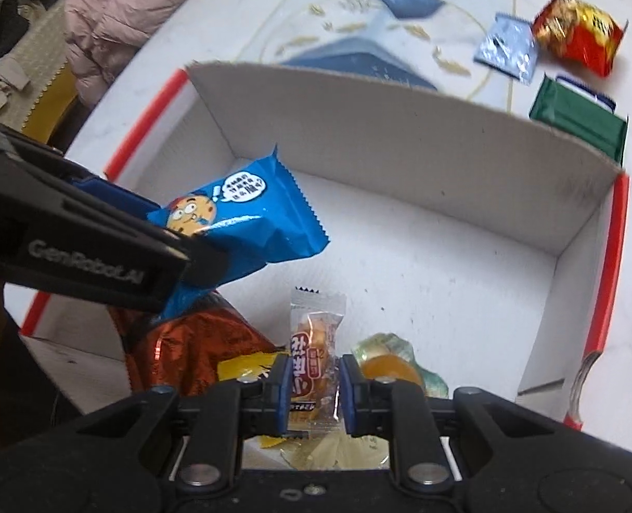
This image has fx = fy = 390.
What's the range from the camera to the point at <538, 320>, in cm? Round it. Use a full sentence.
Seen from the camera, the point at <538, 320> lies at a depth of 22 centimetres.
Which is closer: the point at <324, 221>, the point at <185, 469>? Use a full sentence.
Of the point at <324, 221> and the point at <185, 469>, the camera is closer to the point at <185, 469>.
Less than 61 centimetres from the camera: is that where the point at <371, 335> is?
yep
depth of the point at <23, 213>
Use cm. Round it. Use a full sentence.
The distance from the camera to the point at <23, 213> is 6 centimetres.
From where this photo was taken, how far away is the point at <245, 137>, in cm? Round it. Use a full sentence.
In this image, the depth of the point at <245, 137> is roughly 29 centimetres.
